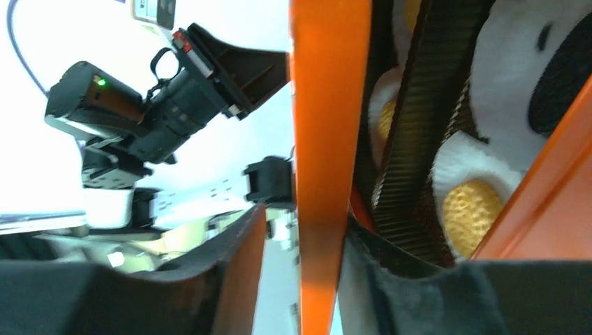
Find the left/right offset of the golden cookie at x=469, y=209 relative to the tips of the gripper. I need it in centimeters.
right: 10.8
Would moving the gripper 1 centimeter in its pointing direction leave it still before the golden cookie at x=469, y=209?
Yes.
